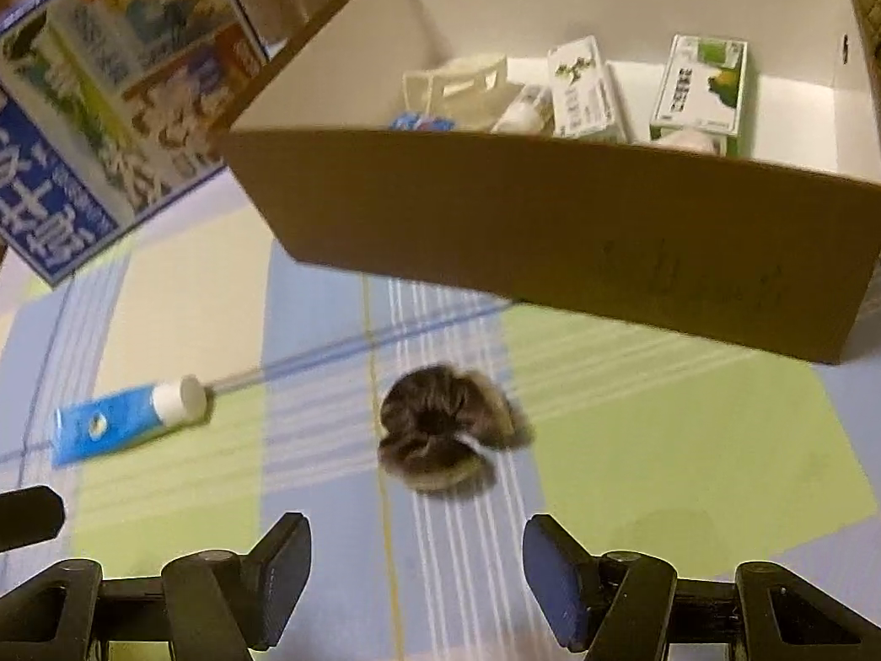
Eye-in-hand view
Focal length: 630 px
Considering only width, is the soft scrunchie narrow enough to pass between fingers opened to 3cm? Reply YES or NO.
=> NO
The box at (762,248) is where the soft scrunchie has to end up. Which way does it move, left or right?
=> right
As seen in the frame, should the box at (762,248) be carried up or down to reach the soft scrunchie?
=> down
